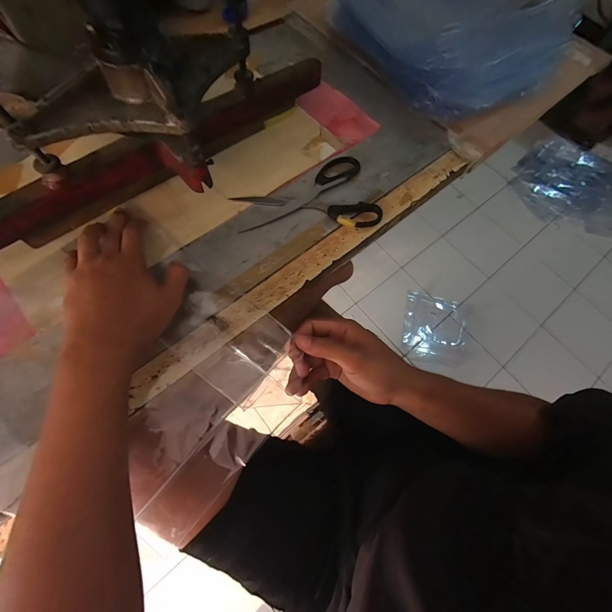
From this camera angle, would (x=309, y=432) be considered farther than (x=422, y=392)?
Yes

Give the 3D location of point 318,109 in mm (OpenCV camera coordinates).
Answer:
(20, -309, 475)

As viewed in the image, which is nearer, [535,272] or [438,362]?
[438,362]

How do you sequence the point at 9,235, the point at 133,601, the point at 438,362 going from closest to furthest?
the point at 133,601
the point at 9,235
the point at 438,362

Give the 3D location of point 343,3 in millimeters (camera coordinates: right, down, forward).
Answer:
(62, -500, 500)

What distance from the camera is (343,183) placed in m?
0.420

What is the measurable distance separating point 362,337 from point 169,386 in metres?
0.207

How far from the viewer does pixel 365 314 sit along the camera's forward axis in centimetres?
135.1

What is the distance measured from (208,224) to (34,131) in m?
0.170

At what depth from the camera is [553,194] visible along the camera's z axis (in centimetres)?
172.9

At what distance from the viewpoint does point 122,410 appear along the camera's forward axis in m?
0.253

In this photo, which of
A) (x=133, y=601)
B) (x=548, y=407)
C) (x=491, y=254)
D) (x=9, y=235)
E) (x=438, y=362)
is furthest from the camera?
(x=491, y=254)

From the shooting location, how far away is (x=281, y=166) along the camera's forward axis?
0.424 m

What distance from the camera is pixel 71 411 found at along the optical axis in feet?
0.744

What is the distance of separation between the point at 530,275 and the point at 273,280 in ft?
5.534

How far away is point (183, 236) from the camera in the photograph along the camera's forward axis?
0.370 m

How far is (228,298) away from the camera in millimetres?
346

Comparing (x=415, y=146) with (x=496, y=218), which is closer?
(x=415, y=146)

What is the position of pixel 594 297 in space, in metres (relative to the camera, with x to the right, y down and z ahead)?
(1.491, -0.044, 1.563)

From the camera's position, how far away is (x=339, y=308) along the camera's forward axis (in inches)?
52.58

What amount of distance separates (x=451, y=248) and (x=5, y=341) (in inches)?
64.42

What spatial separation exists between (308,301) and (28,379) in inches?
17.20

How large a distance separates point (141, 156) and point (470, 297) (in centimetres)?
147.1
